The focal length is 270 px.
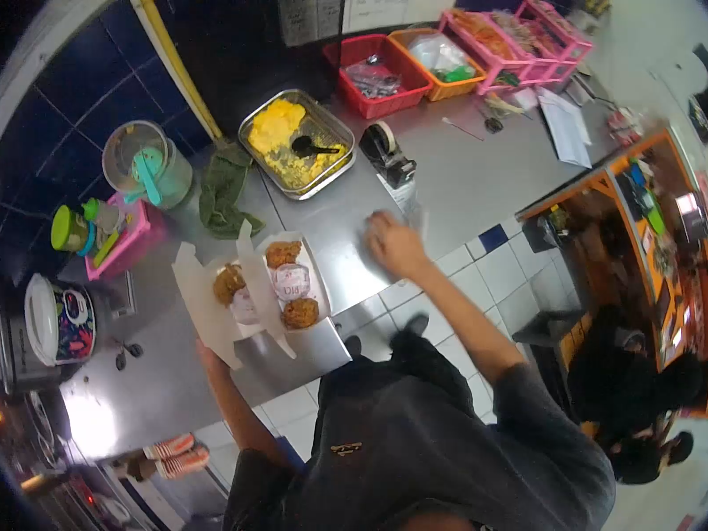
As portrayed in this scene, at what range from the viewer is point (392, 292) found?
1.476 metres

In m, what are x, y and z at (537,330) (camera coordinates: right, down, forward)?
(1.155, 0.418, 1.406)

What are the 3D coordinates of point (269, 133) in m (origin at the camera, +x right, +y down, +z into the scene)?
(-0.224, -0.341, 0.627)

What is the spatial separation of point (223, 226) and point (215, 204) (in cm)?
6.4

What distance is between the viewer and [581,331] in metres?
0.991

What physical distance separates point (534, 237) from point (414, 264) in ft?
4.626

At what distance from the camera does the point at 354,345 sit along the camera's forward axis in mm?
1374

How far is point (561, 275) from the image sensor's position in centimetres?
145.6

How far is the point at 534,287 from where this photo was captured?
141.6cm

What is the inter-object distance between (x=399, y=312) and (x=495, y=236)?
0.760m

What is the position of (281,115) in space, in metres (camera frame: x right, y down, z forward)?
(-0.199, -0.396, 0.627)

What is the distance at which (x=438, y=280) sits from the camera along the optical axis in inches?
17.50

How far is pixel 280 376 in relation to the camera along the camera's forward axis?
1.976 ft

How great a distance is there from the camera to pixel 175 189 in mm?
606

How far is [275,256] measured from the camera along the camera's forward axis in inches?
22.11
